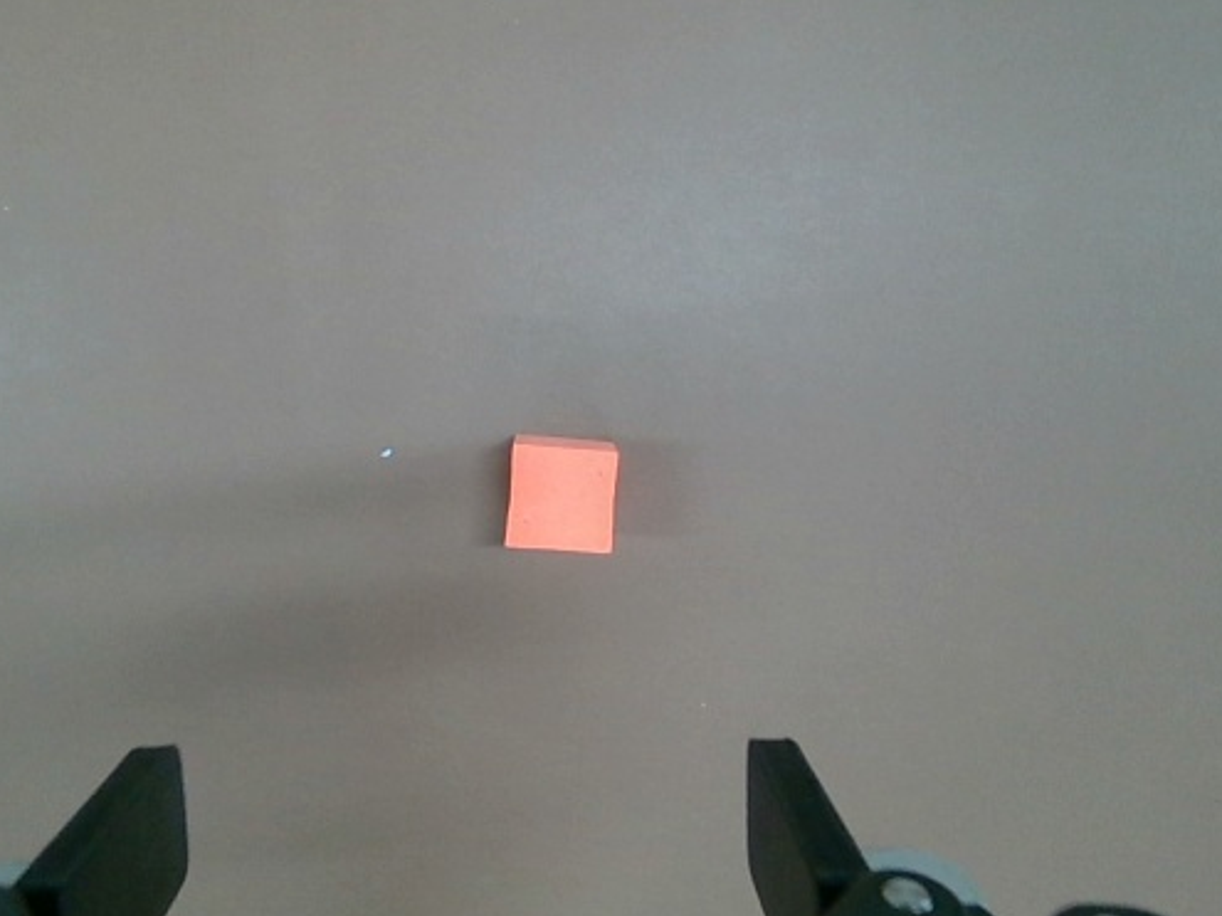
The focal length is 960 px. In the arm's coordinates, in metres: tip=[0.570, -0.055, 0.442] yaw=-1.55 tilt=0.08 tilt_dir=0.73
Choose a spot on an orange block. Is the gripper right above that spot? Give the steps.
Orange block: pixel (564, 480)
Where the gripper would land: (539, 475)
Error right in the image ~ 0.014 m
Error up in the image ~ -0.003 m
Image right, in the arm's axes = (cos(yaw), sin(yaw)) = (cos(-1.55), sin(-1.55)) = (0.021, -1.000)
Image up, in the arm's axes = (-sin(yaw), cos(yaw)) = (1.000, 0.021)
Move = error right * image right + error up * image up = 0.014 * (0.021, -1.000) + (-0.003) * (1.000, 0.021) = (-0.003, -0.014) m
New position = tip + move = (0.570, -0.055) + (-0.003, -0.014) = (0.567, -0.069) m
Distance to move = sqrt((-0.003)**2 + (-0.014)**2) = 0.014 m
Lined up (within 0.02 m)? 0.014 < 0.02, so yes
